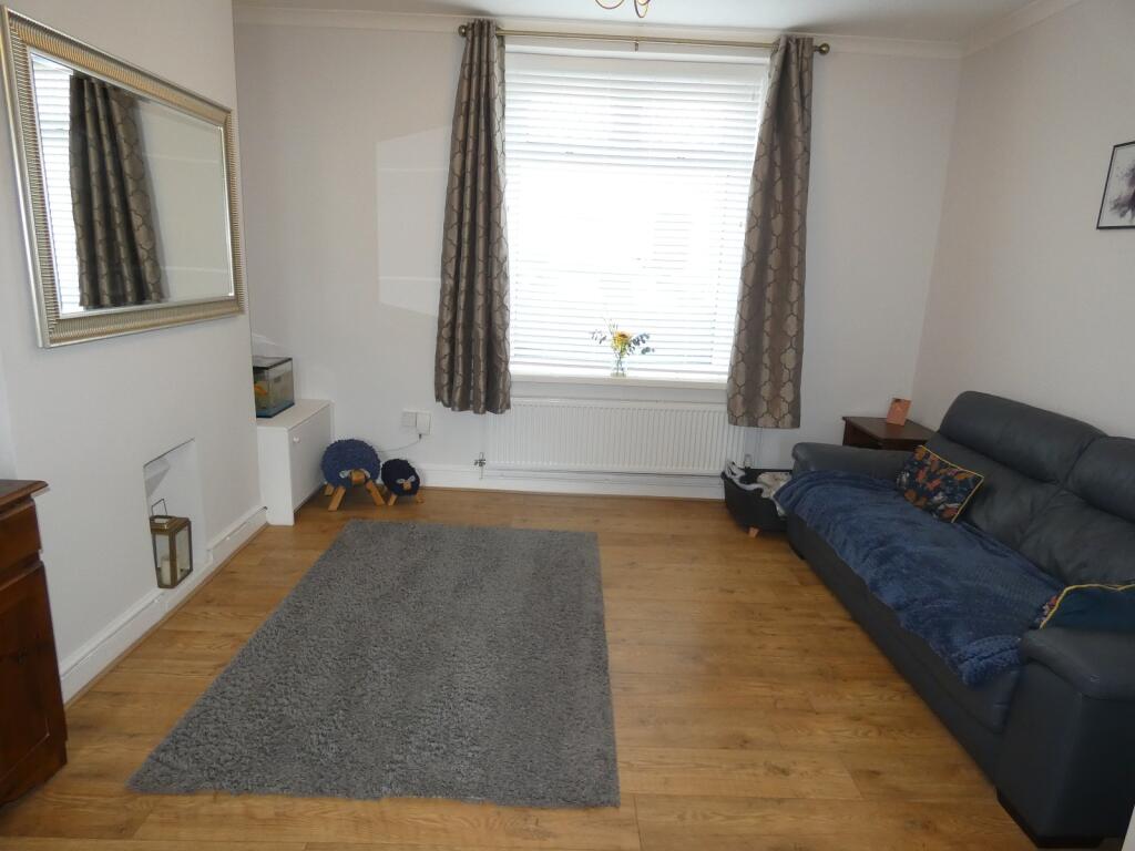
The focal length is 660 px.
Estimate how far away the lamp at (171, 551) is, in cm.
284.3
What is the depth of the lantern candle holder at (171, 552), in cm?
284.3
